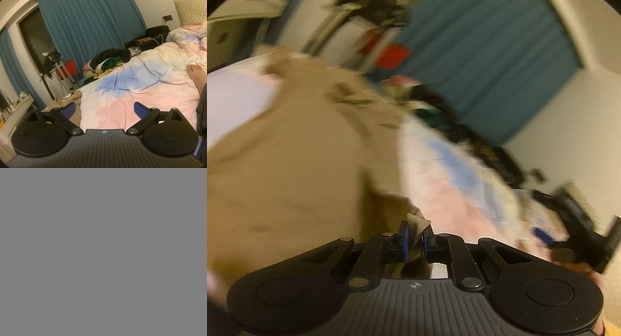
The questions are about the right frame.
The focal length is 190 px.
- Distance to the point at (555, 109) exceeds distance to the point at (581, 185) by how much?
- 511 mm
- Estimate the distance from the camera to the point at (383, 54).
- 1083 mm
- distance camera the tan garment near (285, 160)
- 209 mm
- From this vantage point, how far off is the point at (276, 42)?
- 1046 mm
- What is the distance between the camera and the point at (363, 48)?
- 993 mm
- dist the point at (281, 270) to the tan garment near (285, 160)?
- 202 mm
